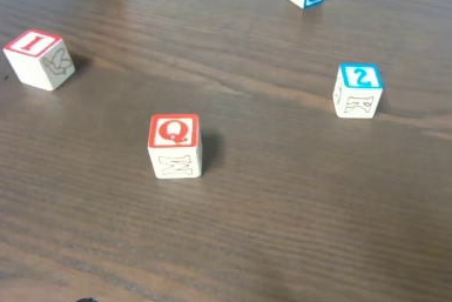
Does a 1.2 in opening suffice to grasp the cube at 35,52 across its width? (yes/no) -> no
